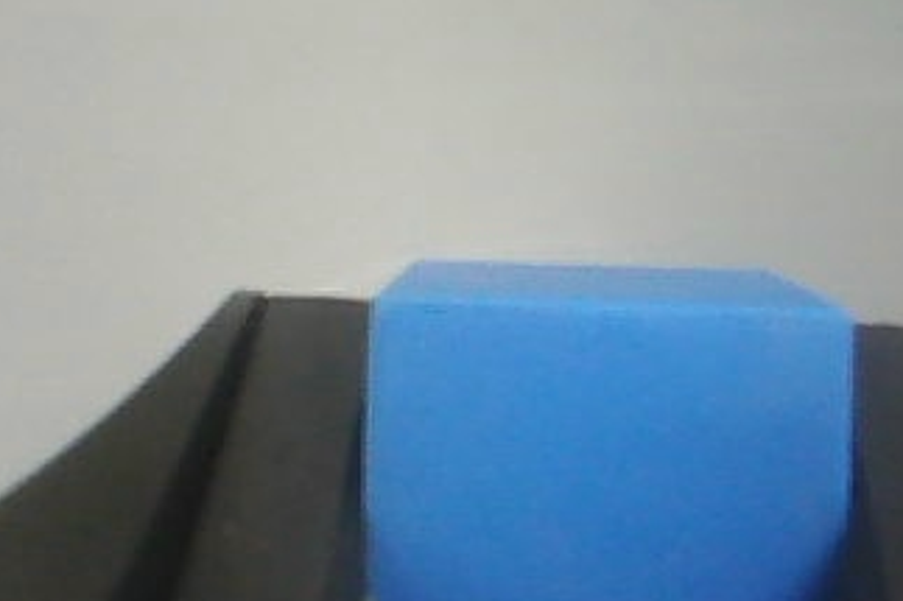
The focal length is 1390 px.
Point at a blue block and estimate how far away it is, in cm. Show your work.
Pixel: (610, 552)
Edges: (369, 529), (844, 532)
Span in pixels = sqrt((844 - 369)**2 + (532 - 529)**2) = 475 px
Actual span ~ 3.3 cm
Distance = focal length * actual span / span in pixels = 1390 * 3.3 / 475 = 9.7 cm
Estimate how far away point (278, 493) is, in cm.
9.1
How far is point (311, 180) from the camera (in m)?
1.338
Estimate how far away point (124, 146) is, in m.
1.322
